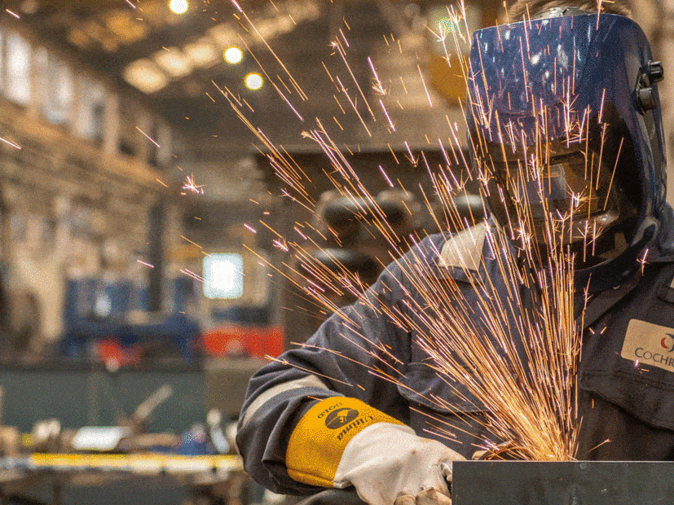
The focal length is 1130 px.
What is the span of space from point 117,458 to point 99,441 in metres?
0.24

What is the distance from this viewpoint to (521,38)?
1.58 meters

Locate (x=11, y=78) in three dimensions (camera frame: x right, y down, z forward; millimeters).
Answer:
(-4917, -2630, 16898)

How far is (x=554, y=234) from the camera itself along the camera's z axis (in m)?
1.56

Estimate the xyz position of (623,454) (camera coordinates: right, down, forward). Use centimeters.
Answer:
(39, 28, 156)

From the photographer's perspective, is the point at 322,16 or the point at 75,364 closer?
the point at 75,364

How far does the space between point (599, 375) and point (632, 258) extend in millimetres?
170

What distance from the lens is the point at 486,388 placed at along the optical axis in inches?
66.8

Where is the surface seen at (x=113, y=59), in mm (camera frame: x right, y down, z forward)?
(-3905, -3363, 19637)

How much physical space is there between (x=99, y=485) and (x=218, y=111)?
23625mm

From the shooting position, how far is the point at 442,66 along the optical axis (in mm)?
9607

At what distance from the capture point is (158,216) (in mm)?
19994

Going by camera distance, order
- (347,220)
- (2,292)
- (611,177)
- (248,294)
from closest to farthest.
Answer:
(611,177) → (347,220) → (2,292) → (248,294)

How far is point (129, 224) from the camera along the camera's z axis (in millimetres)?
24335

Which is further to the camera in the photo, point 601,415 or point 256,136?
point 256,136

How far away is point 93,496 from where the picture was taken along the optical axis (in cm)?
620

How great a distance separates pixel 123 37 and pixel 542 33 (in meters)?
16.8

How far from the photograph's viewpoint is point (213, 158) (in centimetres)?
2916

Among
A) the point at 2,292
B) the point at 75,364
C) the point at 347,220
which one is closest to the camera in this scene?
the point at 347,220

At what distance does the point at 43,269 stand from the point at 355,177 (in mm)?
12001

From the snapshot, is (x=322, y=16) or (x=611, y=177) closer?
(x=611, y=177)

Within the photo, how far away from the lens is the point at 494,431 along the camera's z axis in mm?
1692

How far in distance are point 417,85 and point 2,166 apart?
1169 cm
